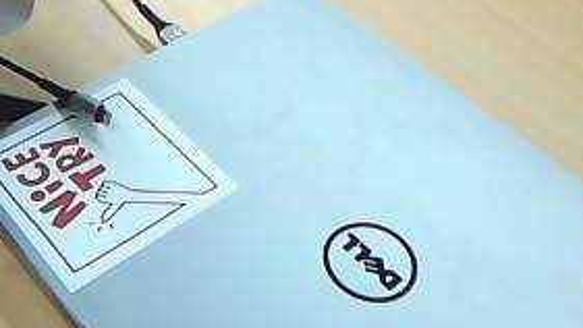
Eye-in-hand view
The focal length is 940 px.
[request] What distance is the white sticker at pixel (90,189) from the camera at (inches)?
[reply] 16.6 in.
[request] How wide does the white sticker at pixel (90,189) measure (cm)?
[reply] 8.9 cm.
